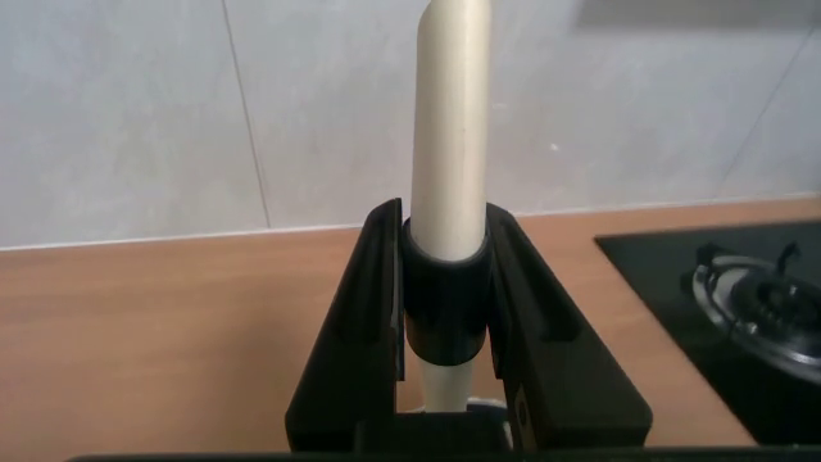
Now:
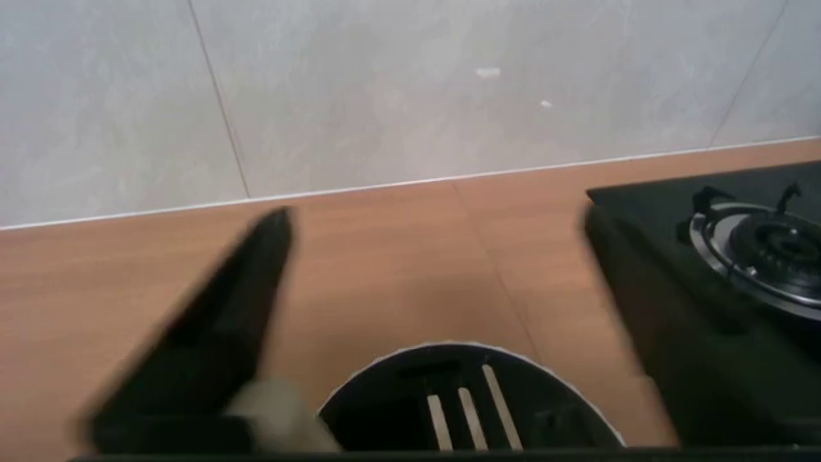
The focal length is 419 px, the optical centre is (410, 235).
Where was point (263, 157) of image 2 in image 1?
[286, 191]
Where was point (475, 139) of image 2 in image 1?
[488, 183]
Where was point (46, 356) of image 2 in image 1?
[75, 378]
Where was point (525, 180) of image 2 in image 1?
[534, 224]
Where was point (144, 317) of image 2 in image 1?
[168, 344]
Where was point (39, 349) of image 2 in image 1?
[68, 371]
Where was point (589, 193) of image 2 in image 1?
[597, 240]
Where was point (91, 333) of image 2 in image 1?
[118, 357]
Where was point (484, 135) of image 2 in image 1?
[497, 180]
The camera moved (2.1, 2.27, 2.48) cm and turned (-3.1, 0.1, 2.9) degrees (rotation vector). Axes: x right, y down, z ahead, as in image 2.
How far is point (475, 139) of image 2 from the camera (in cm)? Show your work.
Match in image 1: (488, 183)
Lens distortion: small
Corrected for the turn = (488, 183) rotated by (3.1, -0.1, -2.9) degrees = (485, 156)
Disparity in y = 156 - 139 = 17 px
Pixels from centre = 156 - 235 = -79 px
Depth = (focal length × move down - pixels from centre × move ahead) / disparity = (419 × 2.27 - (-79) × 2.48) / 17 = (951.13 - (-195.92)) / 17 = 1147.05 / 17 = 67.5 cm
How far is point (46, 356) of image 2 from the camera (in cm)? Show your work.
Match in image 1: (75, 378)
Lens distortion: small
Corrected for the turn = (75, 378) rotated by (3.1, -0.1, -2.9) degrees = (87, 370)
Disparity in x = 87 - 46 = 41 px
Pixels from centre = 87 - 410 = -323 px
Depth = (focal length × move right - pixels from centre × move ahead) / disparity = (419 × 2.1 - (-323) × 2.48) / 41 = (879.9 - (-801.04)) / 41 = 1680.94 / 41 = 41.0 cm
